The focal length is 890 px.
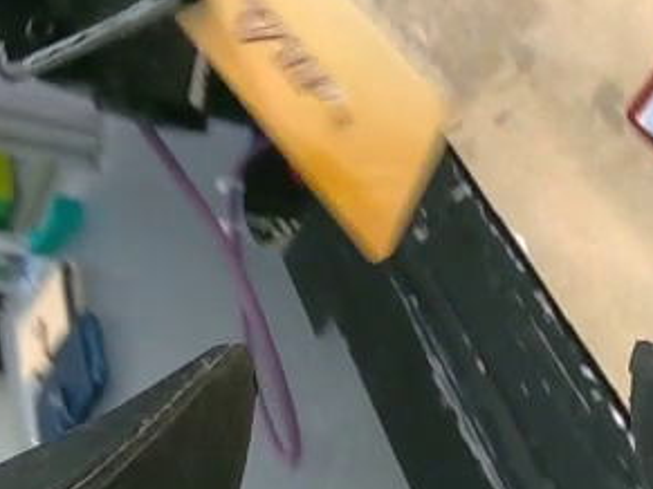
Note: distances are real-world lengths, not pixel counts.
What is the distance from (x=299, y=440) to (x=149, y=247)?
25.9 cm

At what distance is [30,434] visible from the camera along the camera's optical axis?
0.806 metres

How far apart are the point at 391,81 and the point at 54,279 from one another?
70.7cm

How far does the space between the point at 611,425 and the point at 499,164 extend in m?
0.127

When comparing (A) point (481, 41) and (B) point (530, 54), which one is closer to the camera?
(B) point (530, 54)

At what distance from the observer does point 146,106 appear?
1.358ft

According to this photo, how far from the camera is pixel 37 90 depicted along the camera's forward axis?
798mm

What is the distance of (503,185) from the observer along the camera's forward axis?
0.377 m

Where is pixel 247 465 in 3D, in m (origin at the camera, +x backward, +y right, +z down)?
(-0.512, -0.044, 0.126)

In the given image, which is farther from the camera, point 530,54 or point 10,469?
point 530,54

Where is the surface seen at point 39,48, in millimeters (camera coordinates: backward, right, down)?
(-225, -69, -47)

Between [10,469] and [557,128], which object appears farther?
[557,128]

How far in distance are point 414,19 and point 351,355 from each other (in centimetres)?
17.4

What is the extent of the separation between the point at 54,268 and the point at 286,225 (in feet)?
1.194

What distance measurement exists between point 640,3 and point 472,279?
0.133m

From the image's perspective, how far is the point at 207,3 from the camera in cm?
17.8

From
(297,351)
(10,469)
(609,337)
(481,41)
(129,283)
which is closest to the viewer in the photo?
(10,469)

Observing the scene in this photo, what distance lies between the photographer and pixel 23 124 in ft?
2.560

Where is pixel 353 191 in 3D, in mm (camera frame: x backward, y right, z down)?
(-166, 5, -10)

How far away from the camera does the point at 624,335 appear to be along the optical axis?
1.021 ft

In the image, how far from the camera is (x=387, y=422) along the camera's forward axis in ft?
1.347

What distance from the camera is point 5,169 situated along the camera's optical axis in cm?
123.1

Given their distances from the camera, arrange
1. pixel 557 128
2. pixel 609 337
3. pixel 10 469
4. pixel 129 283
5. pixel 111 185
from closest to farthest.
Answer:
pixel 10 469 < pixel 609 337 < pixel 557 128 < pixel 129 283 < pixel 111 185
